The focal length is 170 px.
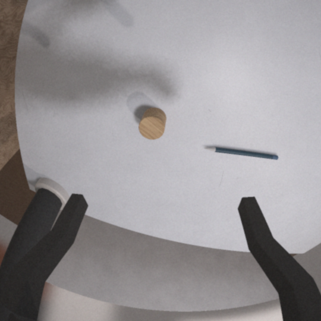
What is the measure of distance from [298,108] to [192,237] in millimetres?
375

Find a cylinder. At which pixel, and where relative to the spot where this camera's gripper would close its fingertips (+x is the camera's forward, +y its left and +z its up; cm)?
(153, 123), offset (9.0, 0.8, 6.6)

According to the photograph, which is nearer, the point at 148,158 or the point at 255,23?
the point at 255,23

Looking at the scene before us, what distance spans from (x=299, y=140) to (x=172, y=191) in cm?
23.4

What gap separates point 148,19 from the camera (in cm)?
13.9

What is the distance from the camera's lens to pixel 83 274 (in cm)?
42.1

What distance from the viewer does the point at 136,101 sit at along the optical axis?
20.3 centimetres

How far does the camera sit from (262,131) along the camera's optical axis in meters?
0.207

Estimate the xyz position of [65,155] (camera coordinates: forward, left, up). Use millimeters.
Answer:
(271, 167, 9)

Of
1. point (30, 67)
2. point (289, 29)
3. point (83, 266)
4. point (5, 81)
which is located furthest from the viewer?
point (83, 266)

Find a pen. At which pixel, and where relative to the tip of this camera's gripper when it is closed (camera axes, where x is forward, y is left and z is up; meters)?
(242, 153), offset (0.127, -0.118, 0.037)

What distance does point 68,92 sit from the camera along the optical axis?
0.199 m

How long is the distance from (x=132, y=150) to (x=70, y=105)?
4.42 inches

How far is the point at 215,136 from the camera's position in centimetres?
22.1

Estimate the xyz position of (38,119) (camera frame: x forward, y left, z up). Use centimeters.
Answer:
(22.8, 20.1, 6.6)

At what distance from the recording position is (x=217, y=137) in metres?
0.222

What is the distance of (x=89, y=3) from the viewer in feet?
0.411

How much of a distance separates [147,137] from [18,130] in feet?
0.856

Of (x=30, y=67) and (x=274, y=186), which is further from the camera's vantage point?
(x=274, y=186)
